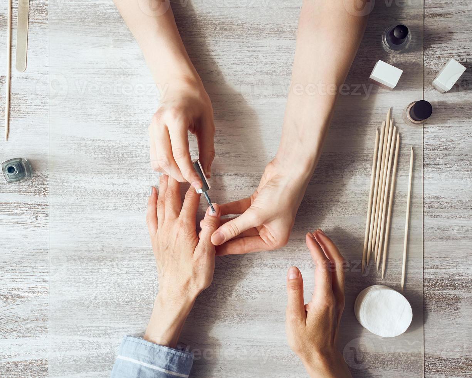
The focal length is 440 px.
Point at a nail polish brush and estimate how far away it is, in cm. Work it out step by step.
Location: (203, 182)
Edges: (195, 159), (213, 212)
Size in the image = √((213 − 195)² + (212 − 159)²) = 56 px
Physical size ≈ 6.0 cm
Distance = focal length × physical size / size in the image = 440 × 6.0 / 56 = 47.1 cm
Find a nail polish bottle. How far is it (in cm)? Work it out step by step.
Location: (396, 38)
Edges: (385, 50), (407, 27)
Size in the image = √((407 − 385)² + (50 − 27)²) = 32 px
Physical size ≈ 3.6 cm
Distance = focal length × physical size / size in the image = 440 × 3.6 / 32 = 49.5 cm
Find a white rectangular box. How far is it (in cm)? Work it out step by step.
Location: (448, 76)
Edges: (436, 90), (459, 63)
Size in the image = √((459 − 436)² + (90 − 63)²) = 35 px
Physical size ≈ 4.0 cm
Distance = focal length × physical size / size in the image = 440 × 4.0 / 35 = 50.3 cm
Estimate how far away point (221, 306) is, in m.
0.517
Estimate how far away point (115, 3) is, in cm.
50.9
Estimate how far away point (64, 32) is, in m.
0.522
